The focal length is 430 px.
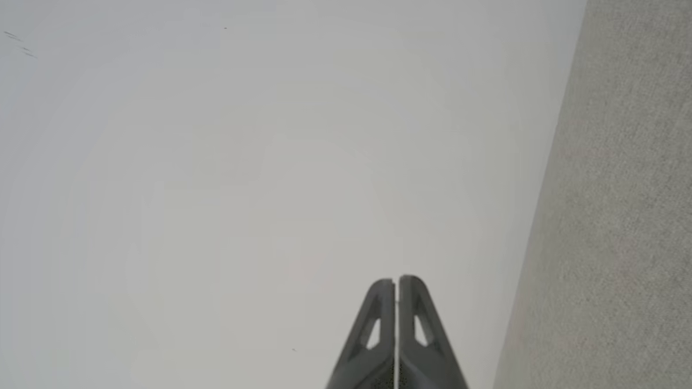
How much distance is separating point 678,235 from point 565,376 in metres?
0.165

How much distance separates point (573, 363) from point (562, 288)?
5.8cm

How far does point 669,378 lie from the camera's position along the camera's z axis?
0.190 m

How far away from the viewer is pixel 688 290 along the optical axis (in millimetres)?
181

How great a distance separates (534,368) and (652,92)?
0.266 m

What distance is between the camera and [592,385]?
26.3 centimetres

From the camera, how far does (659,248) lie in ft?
0.673

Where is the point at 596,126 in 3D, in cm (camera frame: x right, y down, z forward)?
(17.5, -4.7, 28.9)

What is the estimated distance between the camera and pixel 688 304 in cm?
18.0

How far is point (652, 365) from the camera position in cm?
20.3

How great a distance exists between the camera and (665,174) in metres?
0.206

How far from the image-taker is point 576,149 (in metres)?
0.323

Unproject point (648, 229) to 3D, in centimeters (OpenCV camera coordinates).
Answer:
(16.1, 1.8, 21.6)

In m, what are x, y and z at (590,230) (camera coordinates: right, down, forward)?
(0.169, 0.025, 0.285)

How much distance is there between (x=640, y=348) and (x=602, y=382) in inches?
1.94

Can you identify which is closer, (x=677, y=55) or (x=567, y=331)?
(x=677, y=55)

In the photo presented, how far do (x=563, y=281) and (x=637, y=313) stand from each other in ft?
0.342

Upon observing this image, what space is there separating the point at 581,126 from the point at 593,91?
2.7 centimetres

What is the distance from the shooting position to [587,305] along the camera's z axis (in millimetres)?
278
